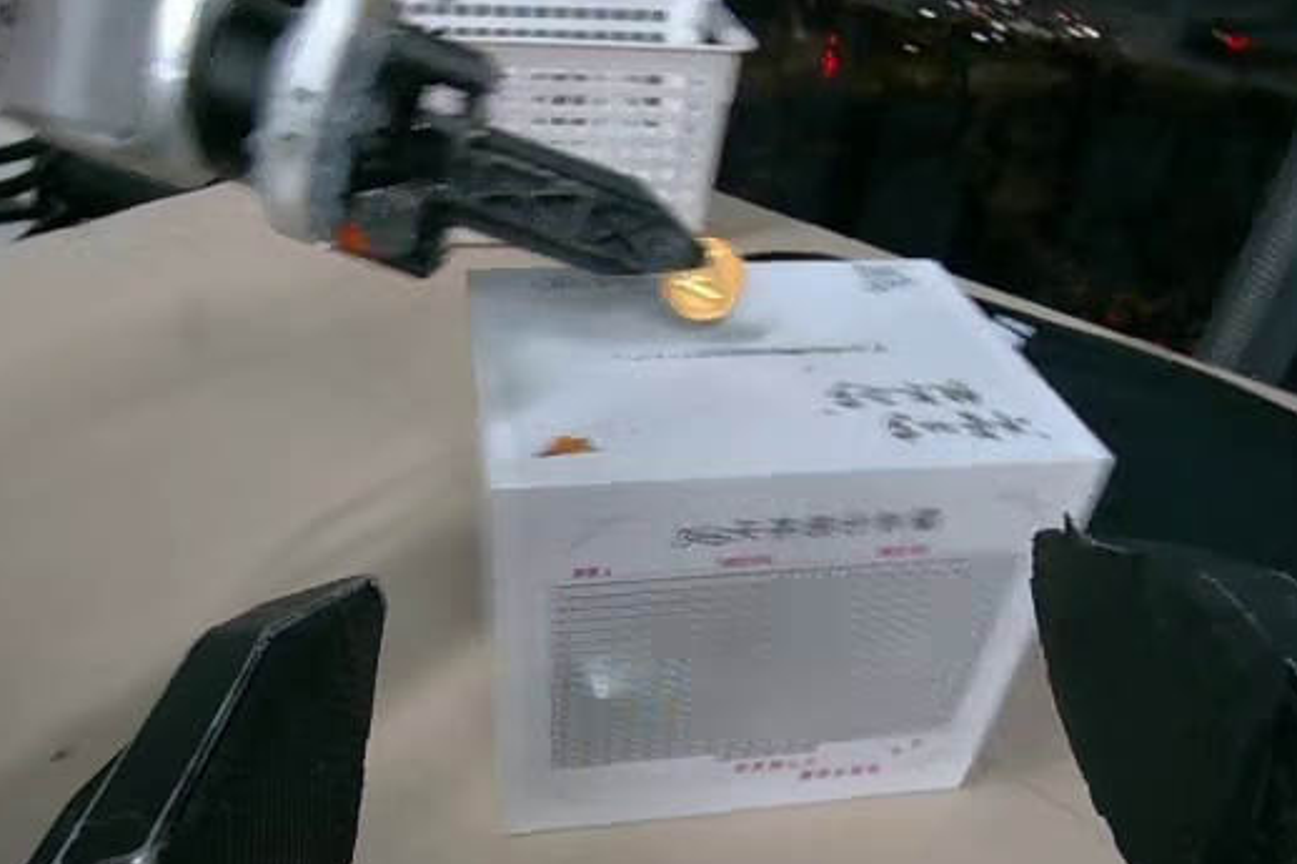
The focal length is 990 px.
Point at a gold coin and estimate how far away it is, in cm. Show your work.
Position in the image: (702, 294)
Endpoints: (680, 314), (735, 255)
Size in the image = √((735 - 680)² + (314 - 255)²) = 81 px
Actual size ≈ 2.3 cm
Depth = focal length × actual size / size in the image = 990 × 2.3 / 81 = 28.1 cm
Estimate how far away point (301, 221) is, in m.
0.259
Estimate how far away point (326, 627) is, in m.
0.088
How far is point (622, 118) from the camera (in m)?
0.606
